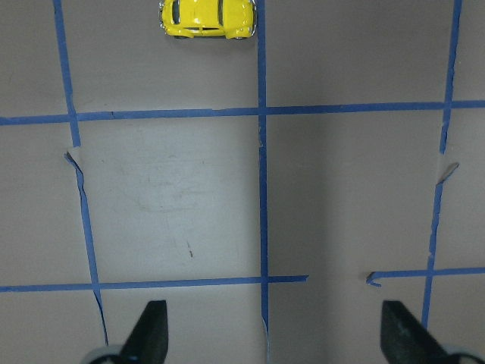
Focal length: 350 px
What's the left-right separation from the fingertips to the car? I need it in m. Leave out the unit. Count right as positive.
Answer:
-0.031
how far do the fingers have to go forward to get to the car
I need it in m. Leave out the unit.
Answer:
0.265
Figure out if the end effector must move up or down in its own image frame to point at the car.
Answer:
up
